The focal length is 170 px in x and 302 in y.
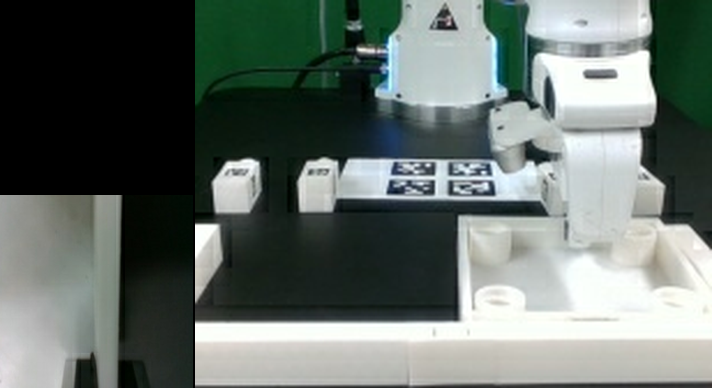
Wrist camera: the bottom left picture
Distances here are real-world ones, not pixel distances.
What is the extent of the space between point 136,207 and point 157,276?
0.024 m

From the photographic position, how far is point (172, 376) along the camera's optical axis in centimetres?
10.7

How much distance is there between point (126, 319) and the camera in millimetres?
102

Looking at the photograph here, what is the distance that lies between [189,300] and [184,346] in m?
0.017

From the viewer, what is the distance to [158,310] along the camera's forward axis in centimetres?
9.6

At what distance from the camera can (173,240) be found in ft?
0.287

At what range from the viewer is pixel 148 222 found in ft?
0.277

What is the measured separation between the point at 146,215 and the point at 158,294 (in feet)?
0.085

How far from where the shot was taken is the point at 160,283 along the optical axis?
0.093 m

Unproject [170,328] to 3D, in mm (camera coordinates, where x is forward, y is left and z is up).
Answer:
(99, -41, -12)

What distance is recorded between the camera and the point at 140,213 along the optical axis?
8.3cm

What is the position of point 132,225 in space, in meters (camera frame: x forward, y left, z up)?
(0.089, -0.018, 0.019)

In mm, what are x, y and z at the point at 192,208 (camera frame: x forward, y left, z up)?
(85, -46, 23)

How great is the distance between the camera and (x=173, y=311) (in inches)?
3.81

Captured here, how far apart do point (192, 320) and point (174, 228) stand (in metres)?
0.033

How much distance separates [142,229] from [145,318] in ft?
0.095

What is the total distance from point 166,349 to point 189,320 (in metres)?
0.015

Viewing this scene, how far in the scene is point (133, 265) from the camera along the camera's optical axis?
0.097 meters
